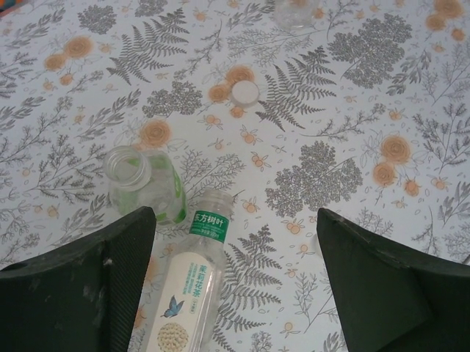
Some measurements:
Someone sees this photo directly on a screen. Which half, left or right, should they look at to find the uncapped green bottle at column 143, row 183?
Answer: Left
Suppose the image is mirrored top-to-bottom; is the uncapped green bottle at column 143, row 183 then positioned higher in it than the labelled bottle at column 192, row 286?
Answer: No
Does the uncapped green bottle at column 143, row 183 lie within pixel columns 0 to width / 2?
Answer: Yes
